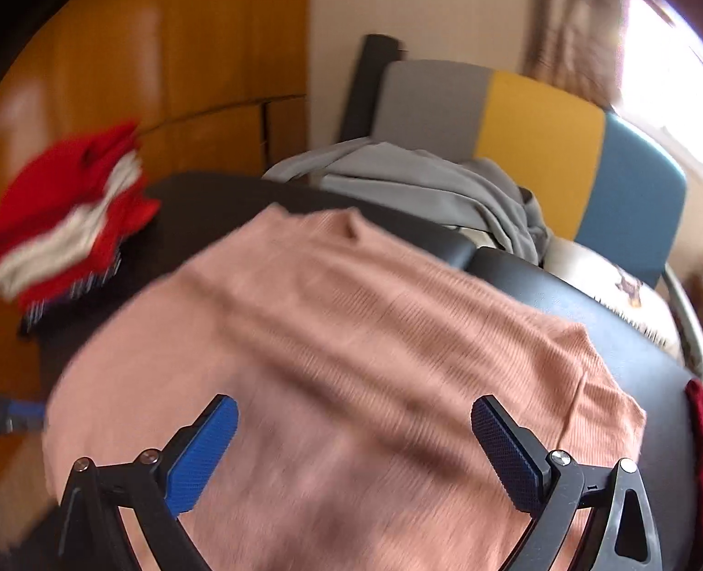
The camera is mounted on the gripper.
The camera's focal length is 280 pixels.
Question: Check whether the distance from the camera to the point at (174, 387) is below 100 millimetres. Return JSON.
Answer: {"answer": false}

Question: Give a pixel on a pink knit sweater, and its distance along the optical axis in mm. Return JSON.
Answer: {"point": [354, 340], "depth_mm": 197}

